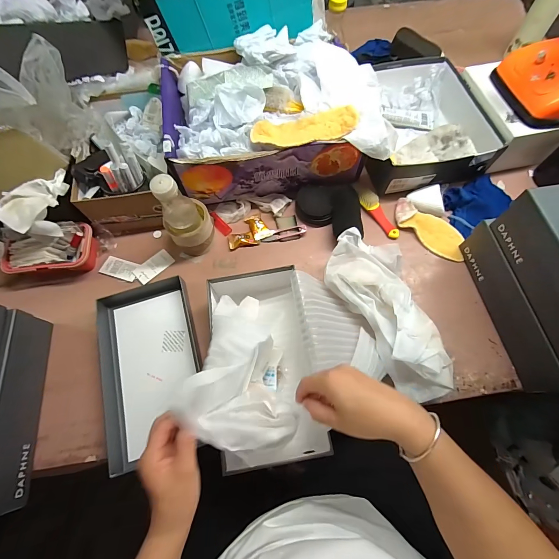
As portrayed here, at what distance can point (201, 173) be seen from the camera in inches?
23.13

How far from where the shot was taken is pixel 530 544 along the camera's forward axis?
27.8 cm

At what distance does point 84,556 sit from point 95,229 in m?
1.140

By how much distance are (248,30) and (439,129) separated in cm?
47.4

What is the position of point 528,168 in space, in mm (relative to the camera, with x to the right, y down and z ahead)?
(576, -256, 693)

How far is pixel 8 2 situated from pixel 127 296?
0.544 metres

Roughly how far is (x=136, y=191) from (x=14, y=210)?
0.200 metres

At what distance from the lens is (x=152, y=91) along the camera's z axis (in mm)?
671

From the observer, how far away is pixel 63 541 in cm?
101.0

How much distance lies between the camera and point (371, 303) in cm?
53.2

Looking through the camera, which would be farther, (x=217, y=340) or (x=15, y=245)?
(x=15, y=245)

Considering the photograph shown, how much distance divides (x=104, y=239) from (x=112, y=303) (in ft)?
0.495

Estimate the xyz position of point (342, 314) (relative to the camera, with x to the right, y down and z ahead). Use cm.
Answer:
(11.1, 6.2, 53.0)

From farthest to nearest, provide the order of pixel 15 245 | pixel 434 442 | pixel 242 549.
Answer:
pixel 15 245, pixel 242 549, pixel 434 442

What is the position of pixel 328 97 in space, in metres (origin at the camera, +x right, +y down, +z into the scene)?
(0.095, -0.353, 0.581)

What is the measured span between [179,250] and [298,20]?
21.84 inches

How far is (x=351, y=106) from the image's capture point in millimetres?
564

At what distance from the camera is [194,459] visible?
1.136ft

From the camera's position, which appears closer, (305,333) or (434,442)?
(434,442)

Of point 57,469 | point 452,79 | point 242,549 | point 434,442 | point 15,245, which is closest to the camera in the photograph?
point 434,442

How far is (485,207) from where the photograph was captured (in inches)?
25.46

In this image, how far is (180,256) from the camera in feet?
2.087

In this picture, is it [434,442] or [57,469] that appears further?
[57,469]
